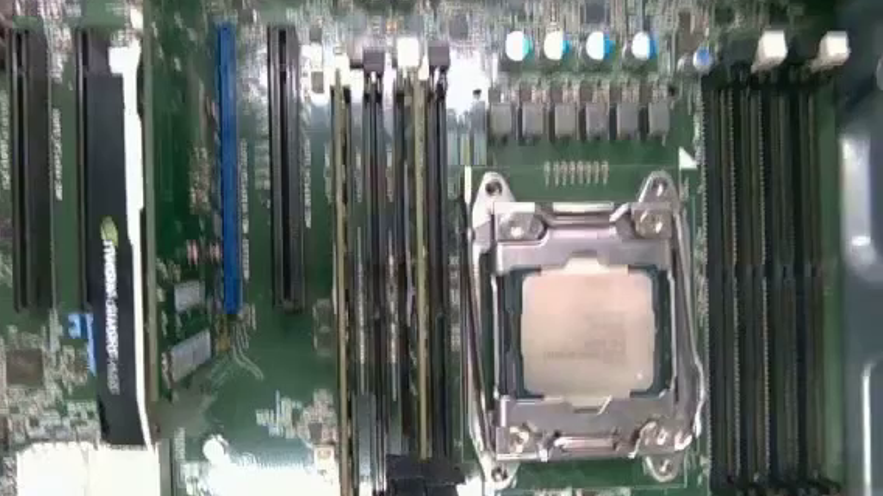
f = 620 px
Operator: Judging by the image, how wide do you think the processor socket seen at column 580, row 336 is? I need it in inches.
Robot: approx. 3.0 in
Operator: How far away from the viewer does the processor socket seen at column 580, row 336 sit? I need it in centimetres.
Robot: approx. 20.3 cm
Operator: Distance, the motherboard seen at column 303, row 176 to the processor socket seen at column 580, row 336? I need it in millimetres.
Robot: approx. 106 mm
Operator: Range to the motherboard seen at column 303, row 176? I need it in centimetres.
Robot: approx. 20.6 cm
